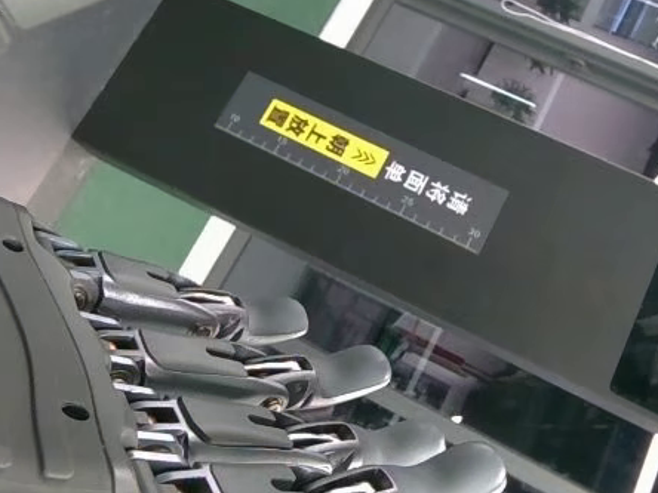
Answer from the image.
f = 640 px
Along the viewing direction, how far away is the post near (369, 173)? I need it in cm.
42.5 cm
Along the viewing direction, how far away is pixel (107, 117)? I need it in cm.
46.4 cm
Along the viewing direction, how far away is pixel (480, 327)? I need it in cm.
39.3 cm
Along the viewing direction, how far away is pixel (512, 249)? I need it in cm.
40.0 cm
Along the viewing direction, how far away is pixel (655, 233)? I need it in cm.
39.2 cm
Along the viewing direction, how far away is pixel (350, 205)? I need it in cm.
42.2 cm
